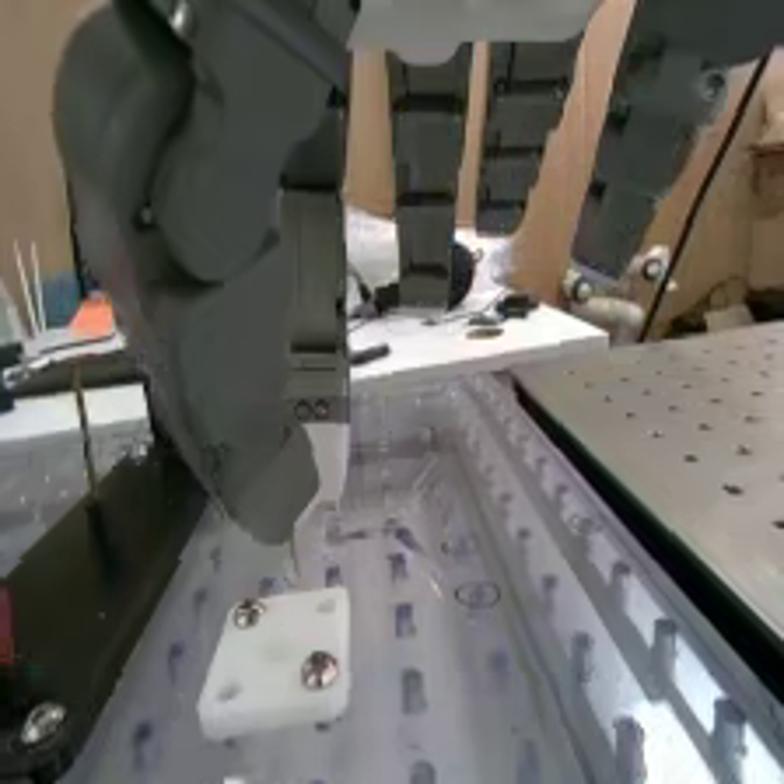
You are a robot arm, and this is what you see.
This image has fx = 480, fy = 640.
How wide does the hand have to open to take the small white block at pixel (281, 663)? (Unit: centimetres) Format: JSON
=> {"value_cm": 4.0}
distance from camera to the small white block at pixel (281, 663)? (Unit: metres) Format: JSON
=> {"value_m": 0.134}
